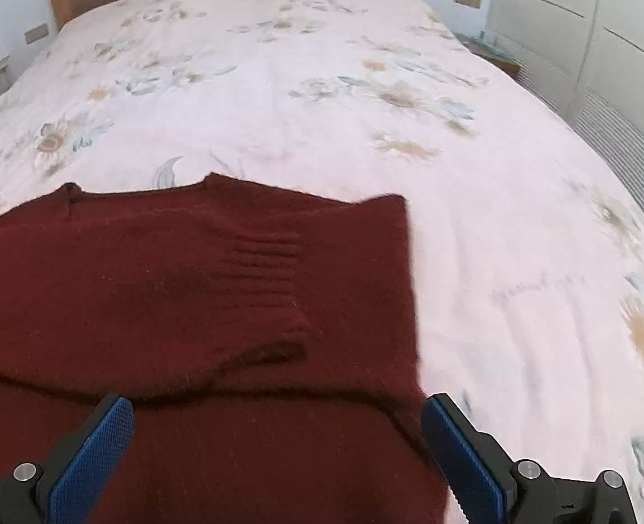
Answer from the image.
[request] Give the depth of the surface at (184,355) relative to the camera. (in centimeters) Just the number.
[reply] 20.2
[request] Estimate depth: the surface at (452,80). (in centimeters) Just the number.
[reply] 62.5
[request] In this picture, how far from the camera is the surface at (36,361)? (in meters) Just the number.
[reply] 0.183
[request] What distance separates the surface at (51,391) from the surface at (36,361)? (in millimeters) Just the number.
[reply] 32
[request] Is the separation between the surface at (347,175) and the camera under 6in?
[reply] No.
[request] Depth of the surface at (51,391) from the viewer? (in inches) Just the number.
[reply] 6.8
